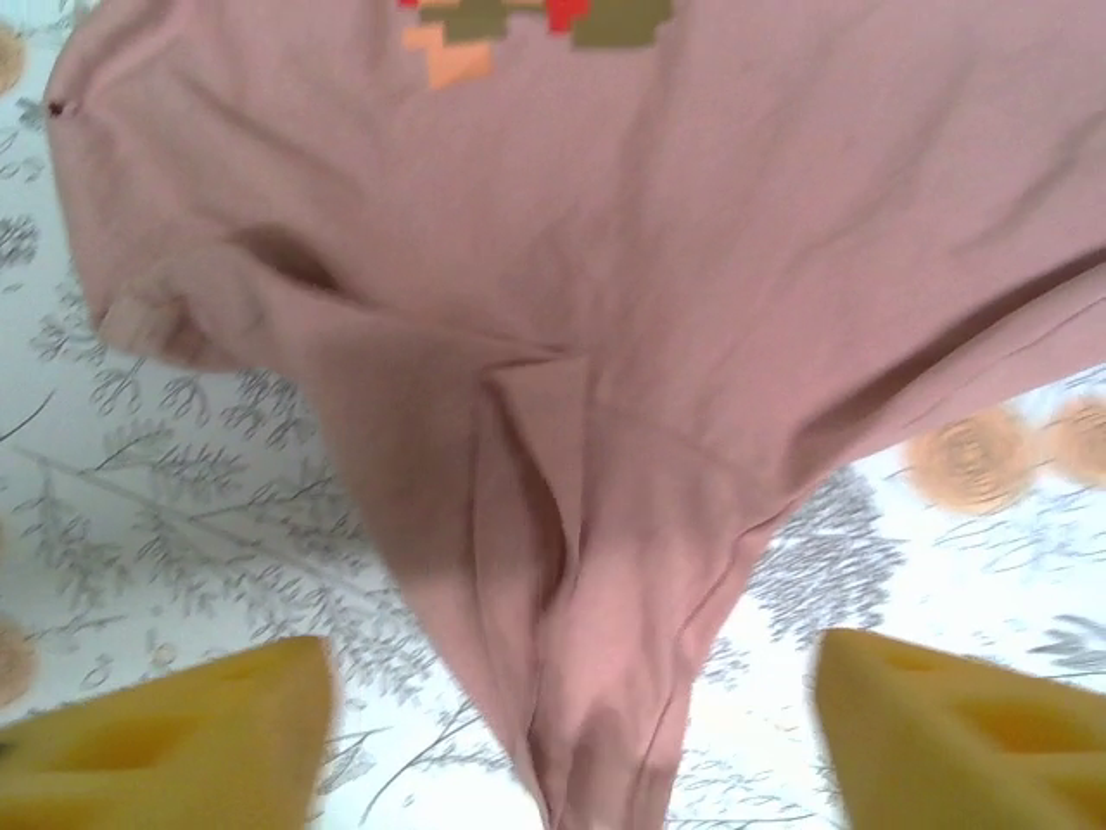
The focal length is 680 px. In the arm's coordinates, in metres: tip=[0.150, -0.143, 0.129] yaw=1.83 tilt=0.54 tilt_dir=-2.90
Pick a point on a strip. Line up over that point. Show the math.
Strip: pixel (588, 657)
Where the gripper would land: (565, 561)
Gap right in the image ≈ 0.007 m
Gap up in the image ≈ -0.030 m
Image right, in the arm's axes = (cos(yaw), sin(yaw)) = (cos(1.83), sin(1.83)) = (-0.256, 0.967)
Image up, in the arm's axes = (-sin(yaw), cos(yaw)) = (-0.967, -0.256)
Move = gap right × image right + gap up × image up = 0.007 × (-0.256, 0.967) + (-0.030) × (-0.967, -0.256) = (0.027, 0.014) m
Target = tip + move = (0.150, -0.143) + (0.027, 0.014) = (0.177, -0.129) m
Distance to move = √(0.027² + 0.014²) = 0.030 m
Already lined up (within 0.02 m)? 0.030 ≥ 0.02, so no
